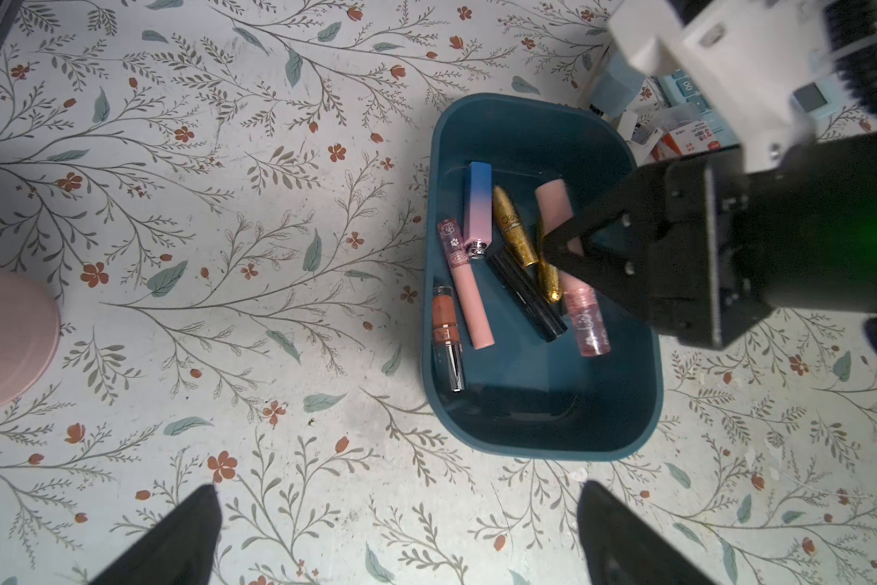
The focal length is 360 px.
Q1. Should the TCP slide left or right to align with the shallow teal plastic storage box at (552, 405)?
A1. right

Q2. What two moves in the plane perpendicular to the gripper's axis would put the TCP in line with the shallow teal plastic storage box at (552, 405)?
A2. right 12.6 centimetres / down 11.6 centimetres

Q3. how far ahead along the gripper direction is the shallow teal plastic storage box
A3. around 15.9 centimetres

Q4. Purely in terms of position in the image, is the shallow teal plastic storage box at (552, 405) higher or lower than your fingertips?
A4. higher

